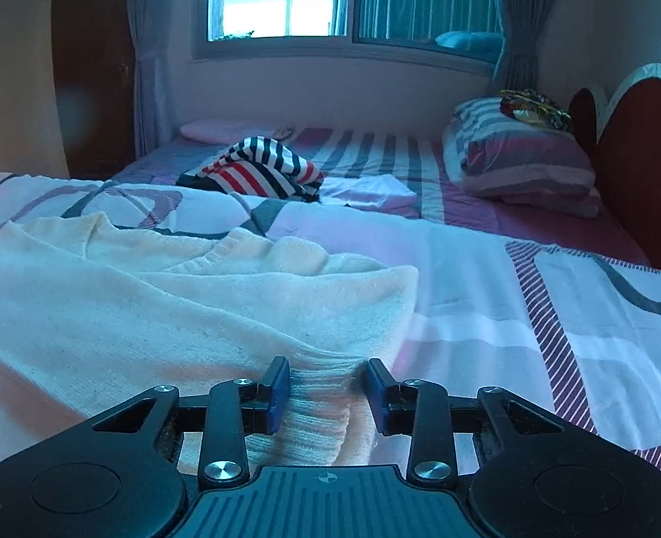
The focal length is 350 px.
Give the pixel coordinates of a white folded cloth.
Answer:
(371, 189)

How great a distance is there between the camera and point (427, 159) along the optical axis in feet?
4.337

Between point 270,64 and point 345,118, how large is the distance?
1.515ft

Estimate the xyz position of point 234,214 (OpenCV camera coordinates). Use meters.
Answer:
(-0.084, -0.048, 0.307)

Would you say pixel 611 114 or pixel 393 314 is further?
pixel 611 114

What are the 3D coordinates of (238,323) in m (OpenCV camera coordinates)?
(-0.042, 0.025, 0.160)

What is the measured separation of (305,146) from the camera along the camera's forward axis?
1405mm

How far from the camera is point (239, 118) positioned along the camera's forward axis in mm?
1701

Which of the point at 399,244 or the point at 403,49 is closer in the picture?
the point at 399,244

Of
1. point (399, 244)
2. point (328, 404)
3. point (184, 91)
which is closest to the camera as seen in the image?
point (328, 404)

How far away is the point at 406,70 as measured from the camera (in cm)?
145.6

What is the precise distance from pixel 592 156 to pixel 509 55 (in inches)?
22.72

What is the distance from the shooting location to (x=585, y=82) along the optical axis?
3.962 ft

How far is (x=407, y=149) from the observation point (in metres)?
1.411

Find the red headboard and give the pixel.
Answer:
(649, 174)

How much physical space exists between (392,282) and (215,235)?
148 mm

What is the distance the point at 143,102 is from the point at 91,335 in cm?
192.5

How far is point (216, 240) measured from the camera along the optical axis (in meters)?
0.262

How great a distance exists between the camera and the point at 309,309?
0.194 metres
